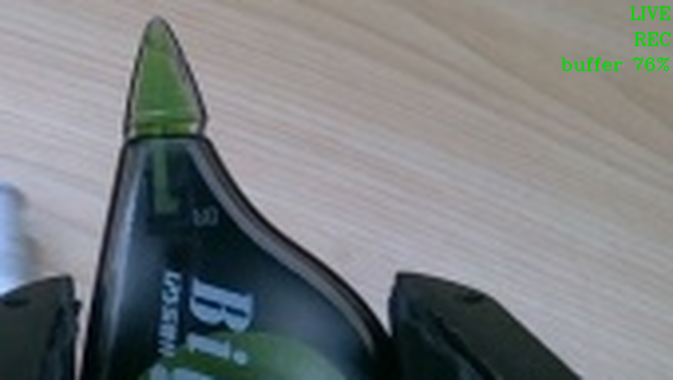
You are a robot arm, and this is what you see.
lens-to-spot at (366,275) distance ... 231 millimeters
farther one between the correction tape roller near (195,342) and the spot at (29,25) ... the spot at (29,25)
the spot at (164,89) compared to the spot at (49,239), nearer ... the spot at (164,89)
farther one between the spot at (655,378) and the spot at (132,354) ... the spot at (655,378)
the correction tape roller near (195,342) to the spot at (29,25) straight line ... 189 millimeters
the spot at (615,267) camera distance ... 247 millimeters
